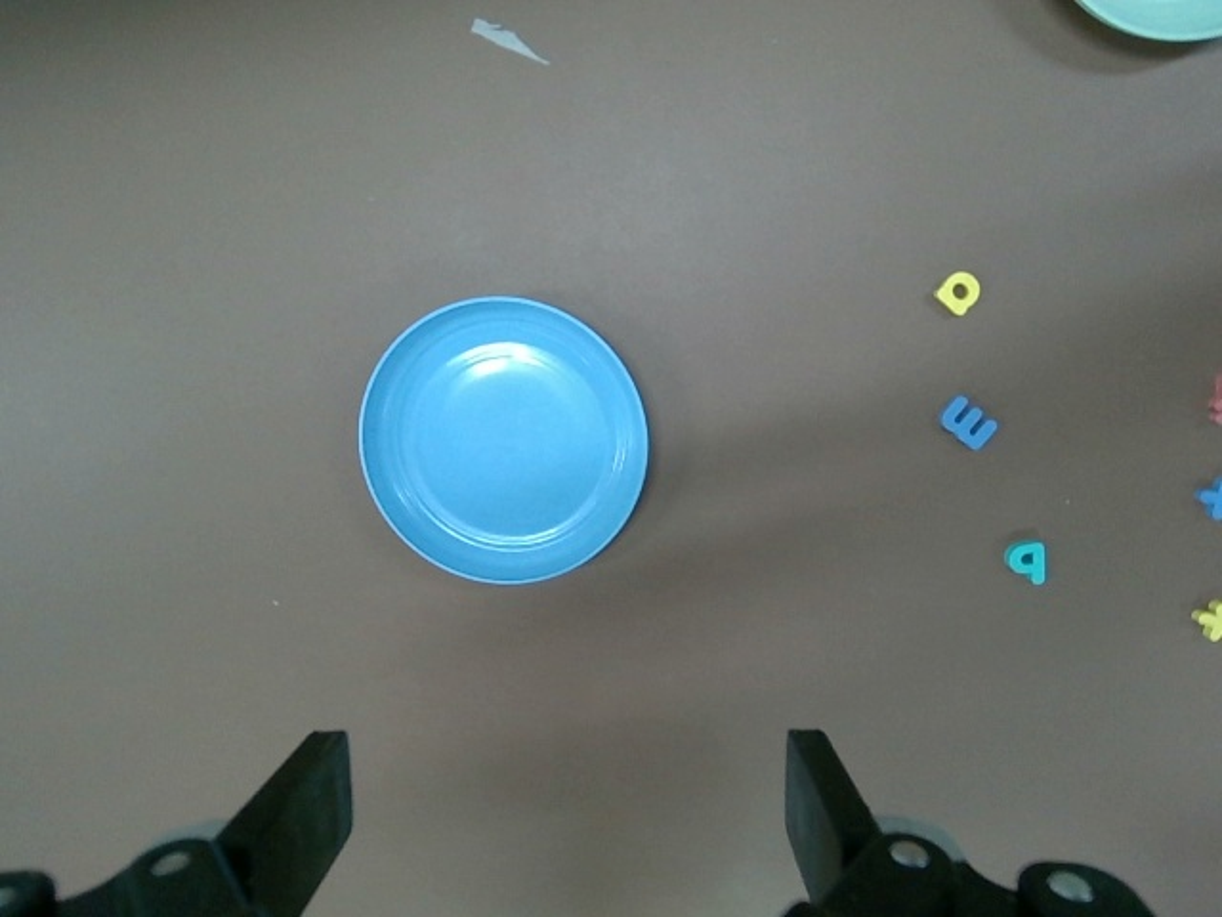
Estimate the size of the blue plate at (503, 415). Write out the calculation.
Real span ≈ 19.8 cm
Edge pixels: (400, 337), (606, 543)
Span in pixels = √((606 − 400)² + (543 − 337)²) = 291 px
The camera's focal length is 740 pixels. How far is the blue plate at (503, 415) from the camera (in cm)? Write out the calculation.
Depth = focal length × real span ÷ span in pixels = 740 × 19.8 ÷ 291 = 50.4 cm
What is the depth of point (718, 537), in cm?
53.6
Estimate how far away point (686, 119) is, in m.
0.484
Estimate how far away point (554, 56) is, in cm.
47.9
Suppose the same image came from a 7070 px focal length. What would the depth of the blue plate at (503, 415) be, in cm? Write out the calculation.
Depth = focal length × real span ÷ span in pixels = 7070 × 19.8 ÷ 291 = 481.1 cm
